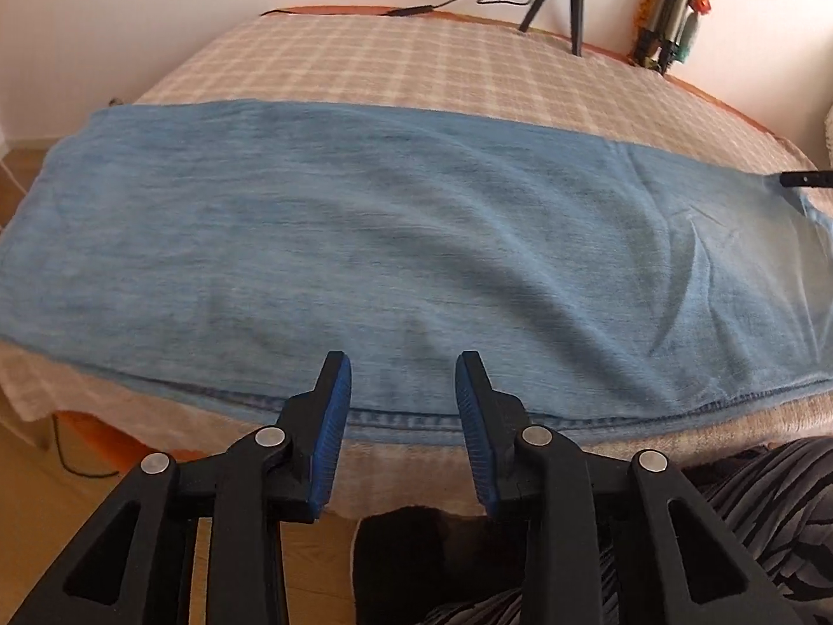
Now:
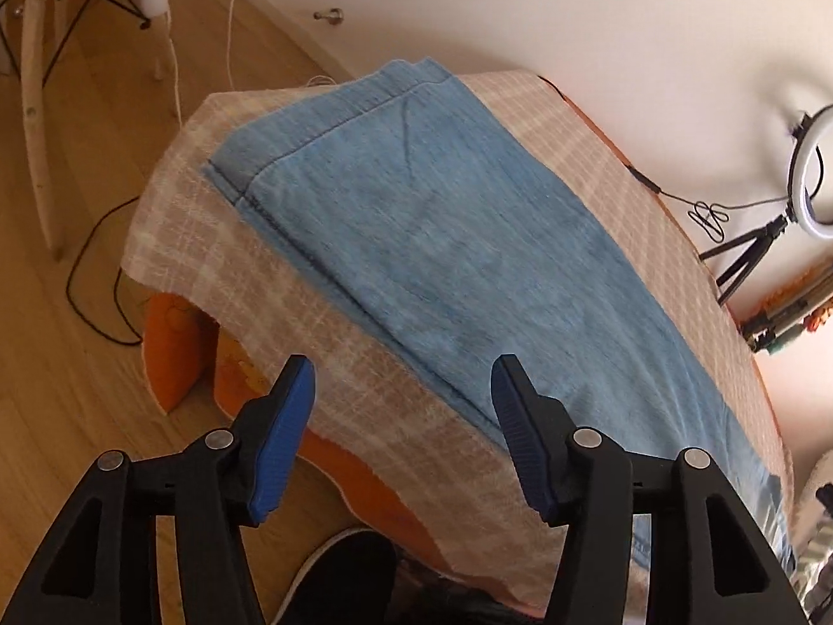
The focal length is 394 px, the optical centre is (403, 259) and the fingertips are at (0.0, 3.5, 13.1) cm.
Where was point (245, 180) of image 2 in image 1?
out of view
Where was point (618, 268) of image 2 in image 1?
[304, 122]
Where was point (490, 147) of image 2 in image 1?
[125, 142]
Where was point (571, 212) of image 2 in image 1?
[226, 120]
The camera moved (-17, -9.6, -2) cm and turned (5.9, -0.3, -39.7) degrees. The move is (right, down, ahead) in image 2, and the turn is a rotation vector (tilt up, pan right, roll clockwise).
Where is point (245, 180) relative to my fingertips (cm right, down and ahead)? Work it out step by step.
In image 1: out of view, so can't triangulate
Estimated depth ≈ 17.5 cm
Right of the camera ≈ -7.5 cm
Down from the camera ≈ -3.8 cm
From the fingertips = (right, down, depth) − fingertips = (-7.5, -3.8, 17.5) − (0.0, 3.5, 13.1) = (-7.5, -7.3, 4.4) cm
Between the fingers? no
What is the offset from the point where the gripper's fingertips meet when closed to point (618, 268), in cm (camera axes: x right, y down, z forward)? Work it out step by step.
In image 1: (304, 122)
Lens distortion: too large to triangulate
Estimated depth ≈ 29.5 cm
Right of the camera ≈ 18.0 cm
Down from the camera ≈ 0.7 cm
From the fingertips = (right, down, depth) − fingertips = (18.0, 0.7, 29.5) − (0.0, 3.5, 13.1) = (18.0, -2.8, 16.4) cm
Between the fingers? no
